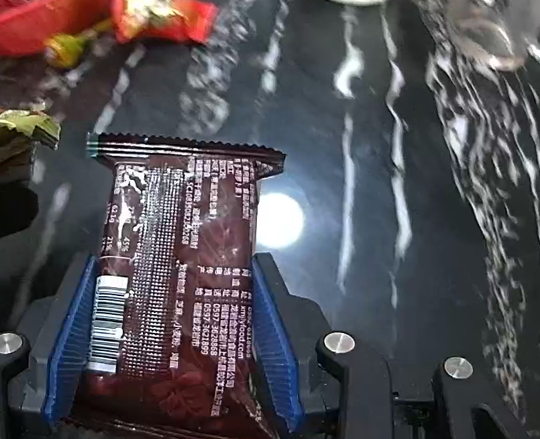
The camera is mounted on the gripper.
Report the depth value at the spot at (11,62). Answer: Looks like 27.6 centimeters.
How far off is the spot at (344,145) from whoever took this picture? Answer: Looks like 22.8 centimeters.
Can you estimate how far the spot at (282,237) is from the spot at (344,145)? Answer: About 6.6 centimeters apart.
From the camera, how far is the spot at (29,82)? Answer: About 26.2 centimeters from the camera.
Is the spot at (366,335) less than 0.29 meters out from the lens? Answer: yes
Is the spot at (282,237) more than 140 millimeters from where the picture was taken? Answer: yes
